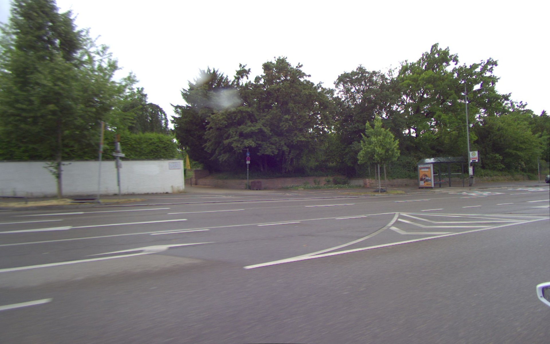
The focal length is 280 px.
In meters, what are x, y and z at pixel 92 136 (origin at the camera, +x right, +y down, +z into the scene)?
(-9.41, -1.84, 14.39)

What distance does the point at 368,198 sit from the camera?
16.2 meters

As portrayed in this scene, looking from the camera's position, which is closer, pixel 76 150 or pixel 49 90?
pixel 49 90

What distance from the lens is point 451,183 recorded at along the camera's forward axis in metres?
29.3

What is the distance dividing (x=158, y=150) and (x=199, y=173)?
14.7 meters

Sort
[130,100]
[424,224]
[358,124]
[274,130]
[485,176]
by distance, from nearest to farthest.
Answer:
[424,224] → [130,100] → [274,130] → [358,124] → [485,176]

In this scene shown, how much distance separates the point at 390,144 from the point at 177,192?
50.5 ft

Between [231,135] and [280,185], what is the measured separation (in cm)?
672

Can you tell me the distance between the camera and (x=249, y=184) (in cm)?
2739

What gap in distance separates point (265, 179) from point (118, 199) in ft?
54.6

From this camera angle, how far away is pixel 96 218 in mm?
8316

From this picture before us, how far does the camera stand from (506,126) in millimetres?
40307

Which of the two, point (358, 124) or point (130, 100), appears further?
point (358, 124)

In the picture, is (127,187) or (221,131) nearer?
(127,187)

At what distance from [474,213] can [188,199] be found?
12324mm

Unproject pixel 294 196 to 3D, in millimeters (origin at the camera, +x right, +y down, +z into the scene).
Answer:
(994, 1278, 16666)

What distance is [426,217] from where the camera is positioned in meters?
9.48

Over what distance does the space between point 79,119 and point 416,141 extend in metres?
35.4

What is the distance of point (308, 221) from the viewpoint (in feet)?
27.7

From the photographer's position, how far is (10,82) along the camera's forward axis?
10.7 meters

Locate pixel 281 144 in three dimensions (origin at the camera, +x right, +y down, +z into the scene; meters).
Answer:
(0.40, -2.67, 26.94)

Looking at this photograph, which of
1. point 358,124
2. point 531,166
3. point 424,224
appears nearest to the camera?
point 424,224

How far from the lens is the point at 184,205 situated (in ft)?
38.1
